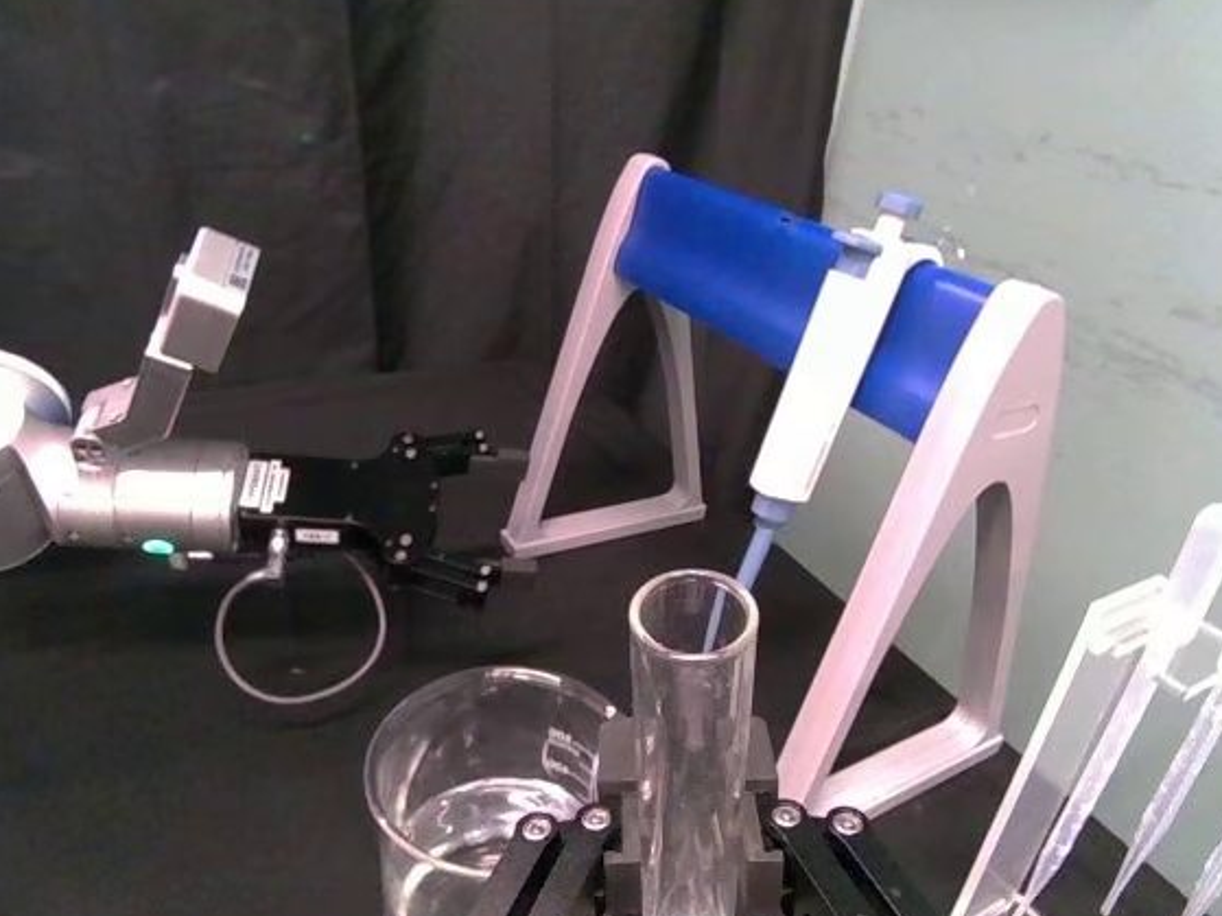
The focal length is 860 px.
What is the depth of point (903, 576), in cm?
35.0
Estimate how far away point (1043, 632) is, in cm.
82.3
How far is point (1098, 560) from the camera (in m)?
0.754
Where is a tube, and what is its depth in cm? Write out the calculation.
Pixel: (691, 694)
Edges: (639, 745), (746, 745)
Apparent size = 746 - 639 = 107 px
Physical size ≈ 1.6 cm
Distance = focal length * physical size / apparent size = 860 * 1.6 / 107 = 12.9 cm
